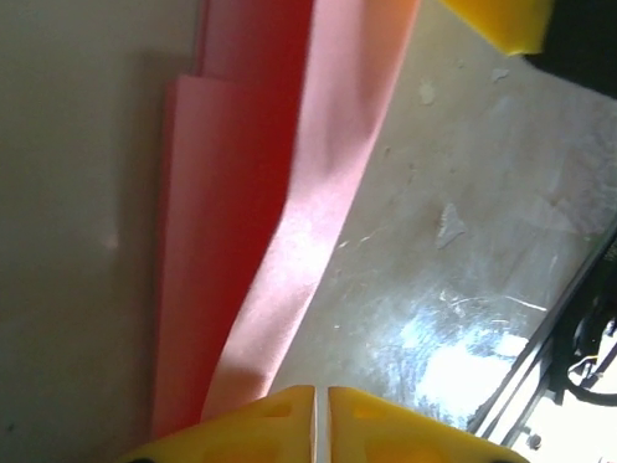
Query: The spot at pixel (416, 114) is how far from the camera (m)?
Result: 0.115 meters
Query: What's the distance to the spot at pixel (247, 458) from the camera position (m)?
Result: 0.072 meters
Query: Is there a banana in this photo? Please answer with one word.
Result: No
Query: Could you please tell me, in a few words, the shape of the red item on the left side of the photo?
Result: Long, flat and bent
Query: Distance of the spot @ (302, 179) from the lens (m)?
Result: 0.089 meters
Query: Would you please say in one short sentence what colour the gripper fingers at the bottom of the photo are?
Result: The gripper fingers are yellow.
